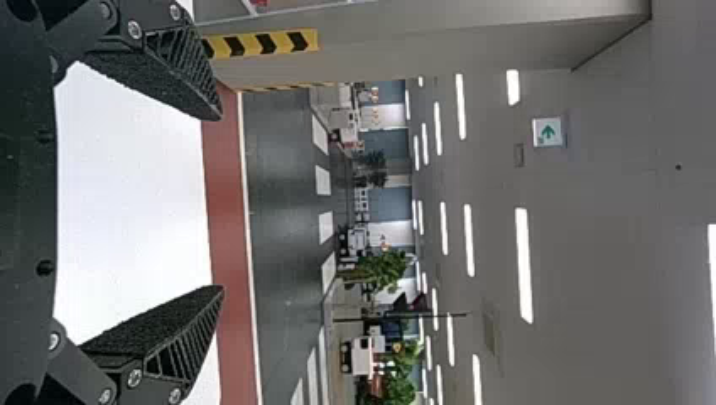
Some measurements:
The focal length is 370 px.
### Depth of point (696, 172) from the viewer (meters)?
1.829

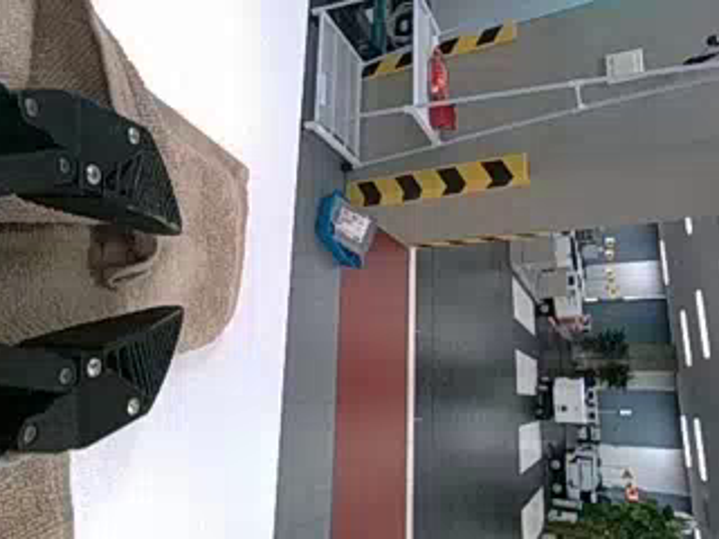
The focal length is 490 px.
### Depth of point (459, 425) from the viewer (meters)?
3.691

